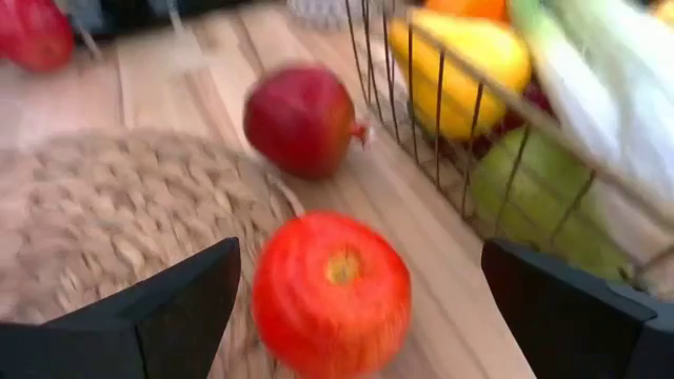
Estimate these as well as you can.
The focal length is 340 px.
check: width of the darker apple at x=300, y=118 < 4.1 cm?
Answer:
No.
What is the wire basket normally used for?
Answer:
It is used for holding or storing things such as fruit and vegetables.
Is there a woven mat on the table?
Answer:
Yes, a round woven mat lies on the table.
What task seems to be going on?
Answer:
The gripper seems to be picking up or placing a round red item near a woven mat.
